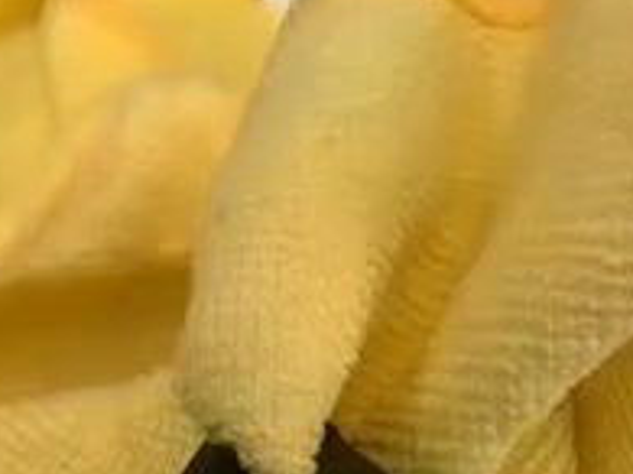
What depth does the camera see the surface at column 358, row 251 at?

about 10.3 centimeters

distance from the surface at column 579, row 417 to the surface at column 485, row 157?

about 3.0 centimeters

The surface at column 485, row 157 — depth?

about 11.5 centimeters

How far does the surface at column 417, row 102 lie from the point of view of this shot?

about 11.1 centimeters

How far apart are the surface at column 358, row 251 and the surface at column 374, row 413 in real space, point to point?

about 1.7 centimeters

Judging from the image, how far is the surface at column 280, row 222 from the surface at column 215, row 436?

about 2.1 centimeters

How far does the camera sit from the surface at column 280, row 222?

about 10.1 centimeters

